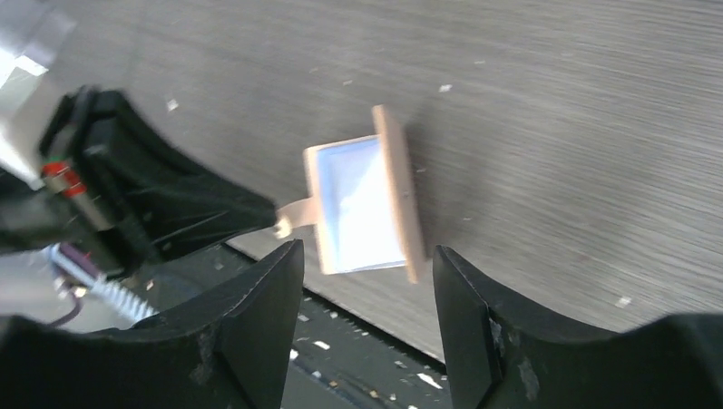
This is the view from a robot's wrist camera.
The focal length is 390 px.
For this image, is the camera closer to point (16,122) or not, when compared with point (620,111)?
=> yes
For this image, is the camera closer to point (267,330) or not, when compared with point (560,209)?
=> yes
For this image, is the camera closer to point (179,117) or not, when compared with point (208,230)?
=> no
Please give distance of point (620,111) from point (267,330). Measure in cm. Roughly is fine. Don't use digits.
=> twenty-five centimetres
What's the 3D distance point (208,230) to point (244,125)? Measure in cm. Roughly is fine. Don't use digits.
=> thirteen centimetres
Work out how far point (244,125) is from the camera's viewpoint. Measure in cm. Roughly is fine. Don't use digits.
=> thirty-six centimetres
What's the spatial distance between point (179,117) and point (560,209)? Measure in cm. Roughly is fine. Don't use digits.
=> thirty-five centimetres
